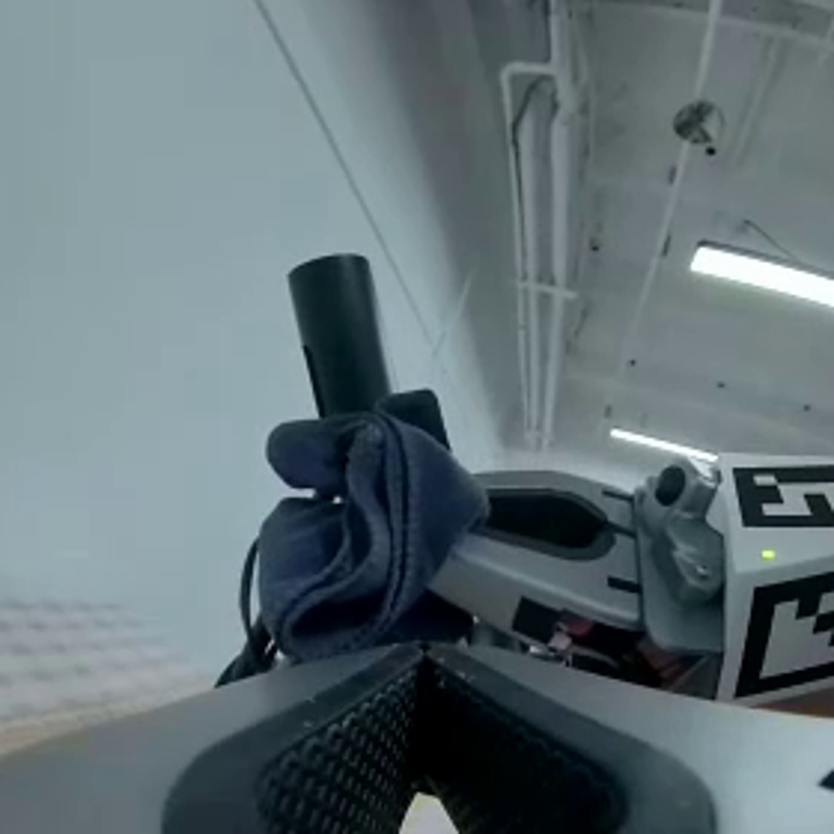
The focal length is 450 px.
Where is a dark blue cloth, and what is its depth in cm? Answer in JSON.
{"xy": [352, 558], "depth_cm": 14.2}
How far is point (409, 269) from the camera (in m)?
2.086
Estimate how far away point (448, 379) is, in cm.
300.6
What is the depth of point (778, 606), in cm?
11.3
